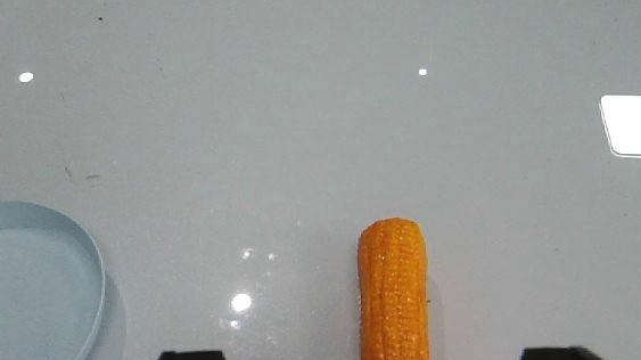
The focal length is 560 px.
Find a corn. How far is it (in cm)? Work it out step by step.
Pixel: (393, 259)
Edges: (361, 329), (427, 328)
Span in pixels = √((427 − 361)² + (329 − 328)²) = 66 px
True span ≈ 3.8 cm
Depth = focal length × true span ÷ span in pixels = 560 × 3.8 ÷ 66 = 32.2 cm
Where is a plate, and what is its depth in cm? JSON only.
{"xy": [51, 264], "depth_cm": 39.0}
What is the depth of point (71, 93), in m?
0.498
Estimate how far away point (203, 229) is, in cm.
40.6
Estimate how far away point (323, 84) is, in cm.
49.9
